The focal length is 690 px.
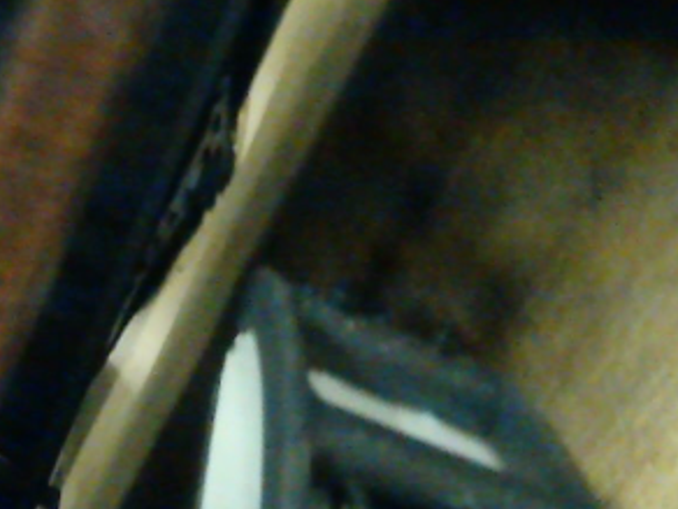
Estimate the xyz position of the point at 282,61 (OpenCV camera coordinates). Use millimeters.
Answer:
(-35, -112, 382)

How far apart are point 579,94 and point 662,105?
25mm

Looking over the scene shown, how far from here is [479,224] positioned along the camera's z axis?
0.20 m

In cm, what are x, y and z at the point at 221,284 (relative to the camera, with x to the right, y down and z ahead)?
(-6.4, 1.8, 34.8)

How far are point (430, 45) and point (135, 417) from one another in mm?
278

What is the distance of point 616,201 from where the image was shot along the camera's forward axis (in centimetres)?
16.2

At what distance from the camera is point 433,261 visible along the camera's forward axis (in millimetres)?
208

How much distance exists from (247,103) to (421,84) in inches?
7.35

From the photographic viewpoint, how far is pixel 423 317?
0.20 meters

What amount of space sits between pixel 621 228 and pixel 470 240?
0.150ft

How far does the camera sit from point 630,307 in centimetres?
15.1

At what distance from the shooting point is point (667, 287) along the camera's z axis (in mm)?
147

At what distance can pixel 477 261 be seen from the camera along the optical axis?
0.19 metres

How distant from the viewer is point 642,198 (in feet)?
0.52

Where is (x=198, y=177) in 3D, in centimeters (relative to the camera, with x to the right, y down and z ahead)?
(-9.2, -4.7, 41.7)

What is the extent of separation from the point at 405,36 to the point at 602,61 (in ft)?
0.35

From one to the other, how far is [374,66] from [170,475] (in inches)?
8.47

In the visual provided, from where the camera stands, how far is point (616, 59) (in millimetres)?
175
